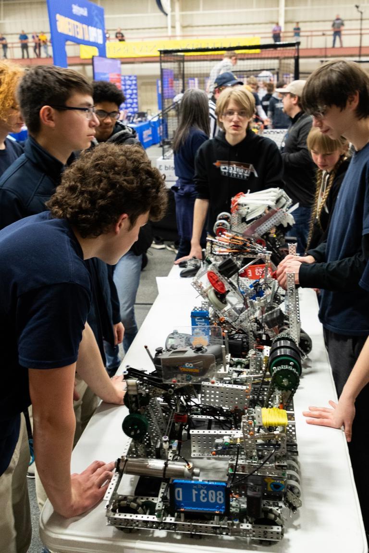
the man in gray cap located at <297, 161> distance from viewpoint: 3.79 m.
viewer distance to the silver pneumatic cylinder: 1.69 m.
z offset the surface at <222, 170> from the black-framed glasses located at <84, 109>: 0.83 m.
